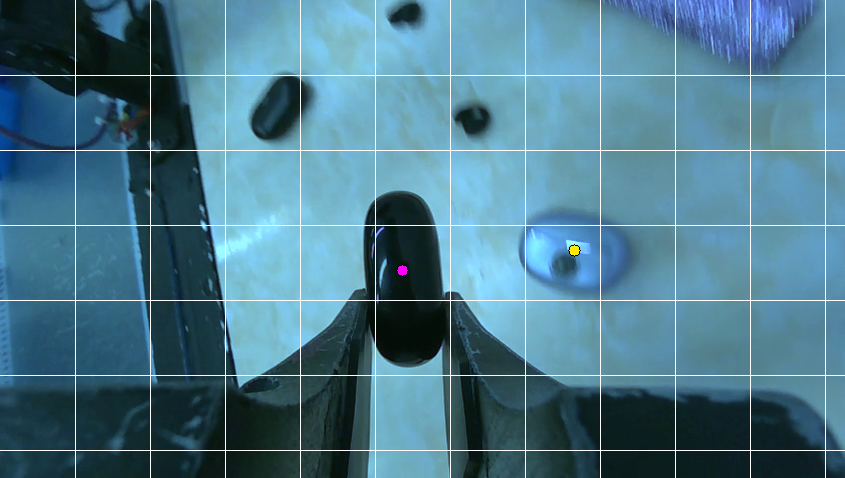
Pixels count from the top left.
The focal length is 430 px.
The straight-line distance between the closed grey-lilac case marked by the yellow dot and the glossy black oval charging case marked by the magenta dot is 16cm.
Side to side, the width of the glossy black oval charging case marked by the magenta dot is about 2cm.
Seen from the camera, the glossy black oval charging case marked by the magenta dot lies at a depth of 12cm.
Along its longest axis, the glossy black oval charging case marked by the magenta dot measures 5cm.
